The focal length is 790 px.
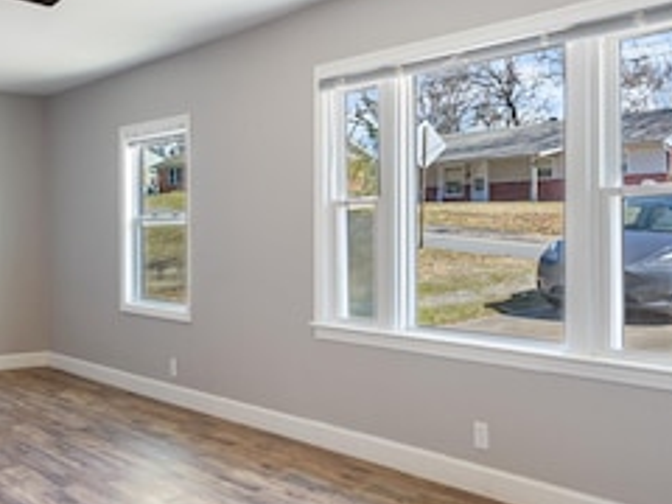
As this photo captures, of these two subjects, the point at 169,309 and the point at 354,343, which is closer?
the point at 354,343

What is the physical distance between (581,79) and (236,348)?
265 cm

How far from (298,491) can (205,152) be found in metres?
2.46

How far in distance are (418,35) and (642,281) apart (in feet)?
5.05

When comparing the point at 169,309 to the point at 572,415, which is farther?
the point at 169,309

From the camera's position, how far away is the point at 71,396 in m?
5.82

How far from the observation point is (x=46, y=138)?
7055 mm

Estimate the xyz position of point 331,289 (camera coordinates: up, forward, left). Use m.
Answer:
(-0.21, 4.70, 0.06)

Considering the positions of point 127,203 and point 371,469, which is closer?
point 371,469

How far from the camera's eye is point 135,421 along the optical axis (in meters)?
5.14

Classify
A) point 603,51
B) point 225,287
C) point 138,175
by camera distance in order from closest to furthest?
point 603,51 < point 225,287 < point 138,175

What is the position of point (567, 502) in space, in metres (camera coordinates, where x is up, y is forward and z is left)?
(-1.04, 3.76, -0.90)

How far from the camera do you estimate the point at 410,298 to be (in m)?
4.39

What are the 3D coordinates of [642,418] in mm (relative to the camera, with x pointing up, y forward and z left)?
(-639, 3554, -1131)

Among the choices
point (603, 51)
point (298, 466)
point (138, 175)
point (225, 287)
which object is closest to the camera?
point (603, 51)

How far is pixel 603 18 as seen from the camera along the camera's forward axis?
3563mm

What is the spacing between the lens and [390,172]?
442 cm

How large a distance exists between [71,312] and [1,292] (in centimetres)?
70

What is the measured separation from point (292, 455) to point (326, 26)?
2421 millimetres

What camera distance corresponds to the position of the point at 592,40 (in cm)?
365

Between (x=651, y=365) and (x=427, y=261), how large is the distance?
117 centimetres

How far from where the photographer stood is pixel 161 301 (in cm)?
606

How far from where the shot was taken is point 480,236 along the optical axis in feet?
13.6
